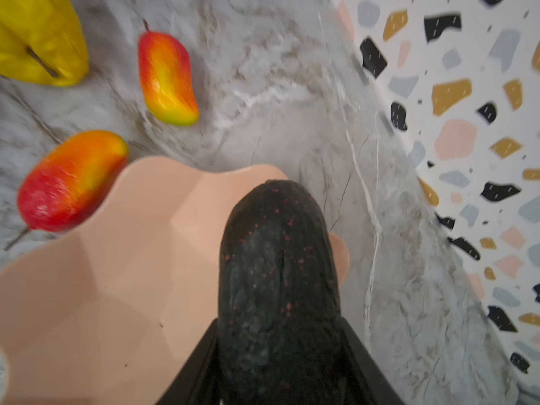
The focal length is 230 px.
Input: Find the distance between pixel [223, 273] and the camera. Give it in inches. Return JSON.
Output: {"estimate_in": 2.8}
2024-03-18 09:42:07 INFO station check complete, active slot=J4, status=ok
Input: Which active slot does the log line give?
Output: The log line gives the active slot as J4.
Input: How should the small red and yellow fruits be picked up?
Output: Grip them gently around the middle so they don't get squashed or slip away.
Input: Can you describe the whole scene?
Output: A gripper holds a dark, avocado-like object over a pale peach bowl with a wavy rim. Two small red and yellow fruits and a yellow fruit or pepper lie on a grey marbled surface. A white area with a colourful terrazzo pattern is on the right.
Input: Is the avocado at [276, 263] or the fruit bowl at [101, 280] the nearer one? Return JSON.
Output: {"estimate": "avocado"}
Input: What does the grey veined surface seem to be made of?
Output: Marble, or a marble-look material
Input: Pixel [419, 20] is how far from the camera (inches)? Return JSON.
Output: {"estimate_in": 11.6}
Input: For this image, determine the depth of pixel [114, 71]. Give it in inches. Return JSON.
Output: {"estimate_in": 8.7}
